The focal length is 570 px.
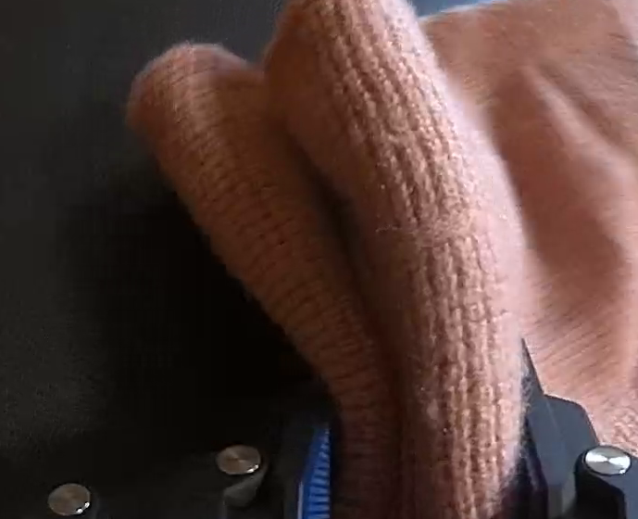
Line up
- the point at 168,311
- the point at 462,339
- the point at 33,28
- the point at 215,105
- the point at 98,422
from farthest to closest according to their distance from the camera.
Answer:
the point at 33,28 > the point at 168,311 > the point at 98,422 > the point at 215,105 > the point at 462,339

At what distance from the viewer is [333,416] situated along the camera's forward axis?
0.311ft

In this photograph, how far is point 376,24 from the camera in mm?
90

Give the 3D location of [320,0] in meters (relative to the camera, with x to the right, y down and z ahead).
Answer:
(-0.001, -0.044, 0.091)

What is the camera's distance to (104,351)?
14.4 centimetres

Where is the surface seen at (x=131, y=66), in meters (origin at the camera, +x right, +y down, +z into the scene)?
(-0.071, -0.069, 0.197)

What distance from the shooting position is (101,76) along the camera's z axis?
0.618 ft

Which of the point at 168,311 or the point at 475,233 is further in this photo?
the point at 168,311

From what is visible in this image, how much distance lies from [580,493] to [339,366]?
0.142 ft

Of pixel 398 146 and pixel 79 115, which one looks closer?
pixel 398 146

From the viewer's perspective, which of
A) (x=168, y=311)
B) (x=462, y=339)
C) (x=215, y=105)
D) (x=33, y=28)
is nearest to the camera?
(x=462, y=339)

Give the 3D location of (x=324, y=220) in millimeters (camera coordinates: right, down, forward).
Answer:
(1, -7, 99)

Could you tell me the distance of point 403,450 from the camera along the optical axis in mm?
89

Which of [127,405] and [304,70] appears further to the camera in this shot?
[127,405]

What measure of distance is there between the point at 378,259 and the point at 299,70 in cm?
3.4

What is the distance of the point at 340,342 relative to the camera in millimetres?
95

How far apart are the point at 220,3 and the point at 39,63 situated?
0.092 m

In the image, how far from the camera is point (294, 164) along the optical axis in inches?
3.99

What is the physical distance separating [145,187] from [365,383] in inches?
4.38

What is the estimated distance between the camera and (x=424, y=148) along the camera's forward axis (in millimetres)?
86

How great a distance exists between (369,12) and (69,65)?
0.139 metres

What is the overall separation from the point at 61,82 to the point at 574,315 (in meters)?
0.182

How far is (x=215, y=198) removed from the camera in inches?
4.02
